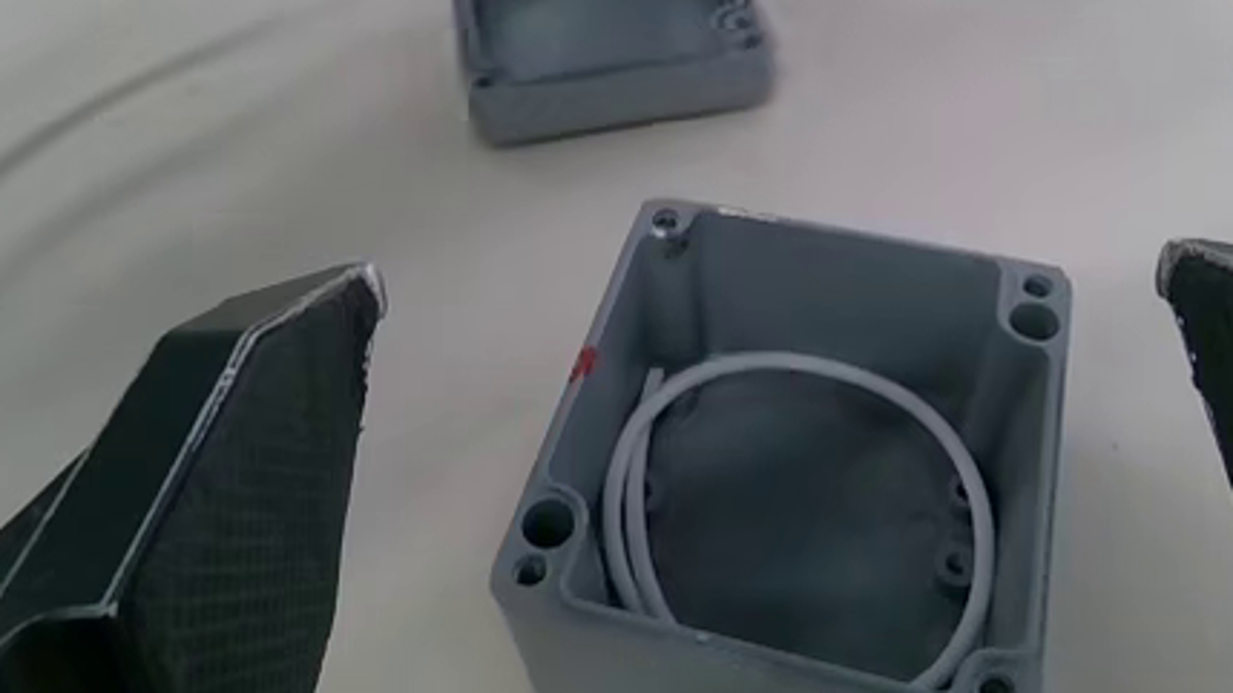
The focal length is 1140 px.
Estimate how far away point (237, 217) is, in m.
0.253
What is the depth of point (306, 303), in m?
0.088
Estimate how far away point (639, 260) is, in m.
0.185
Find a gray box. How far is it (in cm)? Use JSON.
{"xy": [809, 519], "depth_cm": 18.9}
